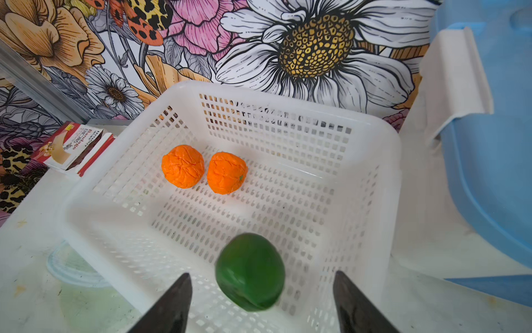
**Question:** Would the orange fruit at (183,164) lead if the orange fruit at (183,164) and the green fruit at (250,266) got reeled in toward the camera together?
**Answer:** no

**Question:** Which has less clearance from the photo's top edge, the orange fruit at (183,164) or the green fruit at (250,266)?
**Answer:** the orange fruit

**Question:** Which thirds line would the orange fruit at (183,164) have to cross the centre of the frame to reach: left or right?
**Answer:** right

